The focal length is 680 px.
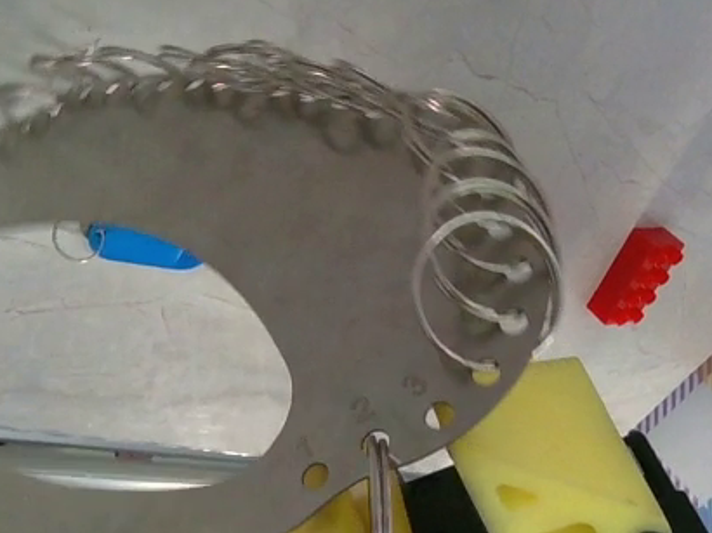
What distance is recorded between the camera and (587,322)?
463 mm

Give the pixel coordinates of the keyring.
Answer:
(263, 179)

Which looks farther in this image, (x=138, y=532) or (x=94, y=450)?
(x=94, y=450)

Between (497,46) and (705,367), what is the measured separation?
53.9 centimetres

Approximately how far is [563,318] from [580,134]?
0.149 m

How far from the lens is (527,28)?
0.937 feet

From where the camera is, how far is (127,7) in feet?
0.698

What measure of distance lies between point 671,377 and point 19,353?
1.760 feet

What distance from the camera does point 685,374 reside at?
610 mm

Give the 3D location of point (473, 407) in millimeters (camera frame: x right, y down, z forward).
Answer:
(19, 22, 106)

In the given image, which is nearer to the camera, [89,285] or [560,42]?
[89,285]

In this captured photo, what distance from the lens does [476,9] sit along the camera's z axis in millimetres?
269

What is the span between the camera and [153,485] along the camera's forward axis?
0.360m

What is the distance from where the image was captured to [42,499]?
0.426 feet

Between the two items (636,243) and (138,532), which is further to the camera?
(636,243)

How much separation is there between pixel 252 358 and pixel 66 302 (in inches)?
3.79

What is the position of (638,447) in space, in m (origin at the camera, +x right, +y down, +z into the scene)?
(0.073, 0.046, 0.170)

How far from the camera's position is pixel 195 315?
30.0cm
